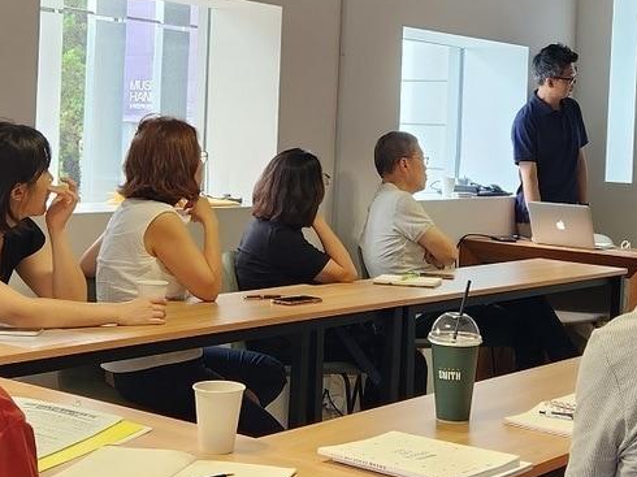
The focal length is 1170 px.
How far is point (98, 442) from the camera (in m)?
2.03
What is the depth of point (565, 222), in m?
5.79
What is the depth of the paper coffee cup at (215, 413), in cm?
194.7
